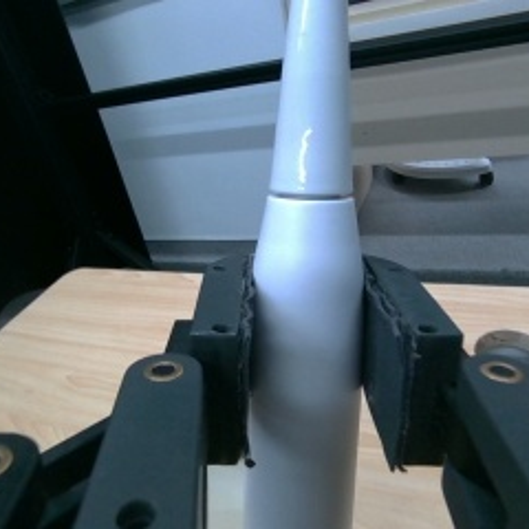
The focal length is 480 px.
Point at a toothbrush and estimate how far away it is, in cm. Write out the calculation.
Pixel: (309, 258)
Opposite edges: (254, 262), (360, 266)
Span in the image = sqrt((360 - 254)^2 + (266 - 262)^2) = 106 px
Actual span: about 2.0 cm
Depth = focal length * actual span / span in the image = 480 * 2.0 / 106 = 9.1 cm
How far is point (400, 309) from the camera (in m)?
0.080
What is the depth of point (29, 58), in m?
1.318
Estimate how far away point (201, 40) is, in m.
1.371
